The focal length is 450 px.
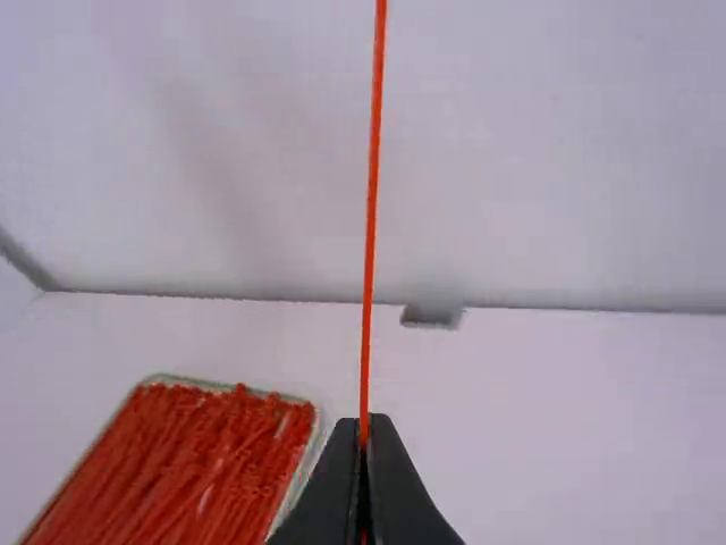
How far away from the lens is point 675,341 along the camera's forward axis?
0.370m

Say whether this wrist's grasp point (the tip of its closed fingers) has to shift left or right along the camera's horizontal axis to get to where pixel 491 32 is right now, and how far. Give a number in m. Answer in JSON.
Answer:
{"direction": "right", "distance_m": 0.087}

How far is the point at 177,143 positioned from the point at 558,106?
37.1cm

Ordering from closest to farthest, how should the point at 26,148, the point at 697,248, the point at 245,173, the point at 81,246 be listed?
the point at 697,248, the point at 245,173, the point at 26,148, the point at 81,246

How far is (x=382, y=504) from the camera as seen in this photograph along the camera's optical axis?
0.195ft

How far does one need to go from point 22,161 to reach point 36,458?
0.377 m

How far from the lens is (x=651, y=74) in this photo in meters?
0.289

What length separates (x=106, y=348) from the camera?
624 mm

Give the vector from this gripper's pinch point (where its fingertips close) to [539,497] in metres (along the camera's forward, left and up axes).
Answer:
(0.223, -0.125, -0.124)

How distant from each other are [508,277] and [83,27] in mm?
467

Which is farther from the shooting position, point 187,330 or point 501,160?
point 187,330

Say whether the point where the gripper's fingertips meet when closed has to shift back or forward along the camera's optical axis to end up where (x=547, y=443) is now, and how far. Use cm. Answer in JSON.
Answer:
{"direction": "forward", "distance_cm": 24.9}

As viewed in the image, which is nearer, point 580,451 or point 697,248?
point 580,451

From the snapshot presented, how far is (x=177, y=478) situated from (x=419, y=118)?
38.1cm

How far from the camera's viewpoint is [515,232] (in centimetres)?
40.9

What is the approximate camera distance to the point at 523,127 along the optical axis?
340 millimetres

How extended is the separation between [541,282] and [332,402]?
237mm

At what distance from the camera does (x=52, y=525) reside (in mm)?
422

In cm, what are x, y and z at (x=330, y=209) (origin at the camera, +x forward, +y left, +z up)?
(46.5, 3.5, 7.1)

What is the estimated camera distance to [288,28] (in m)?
0.346

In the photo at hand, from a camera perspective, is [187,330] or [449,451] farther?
[187,330]

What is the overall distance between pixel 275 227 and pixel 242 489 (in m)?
0.273

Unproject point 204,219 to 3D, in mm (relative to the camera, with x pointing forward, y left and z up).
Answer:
(543, 195, 71)

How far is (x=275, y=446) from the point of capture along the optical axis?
15.92 inches

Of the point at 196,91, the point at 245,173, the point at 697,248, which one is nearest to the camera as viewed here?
the point at 697,248

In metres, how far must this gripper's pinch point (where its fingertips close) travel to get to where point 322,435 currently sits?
0.338

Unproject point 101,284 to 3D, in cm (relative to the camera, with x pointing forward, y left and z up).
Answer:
(76.1, 45.3, -1.2)
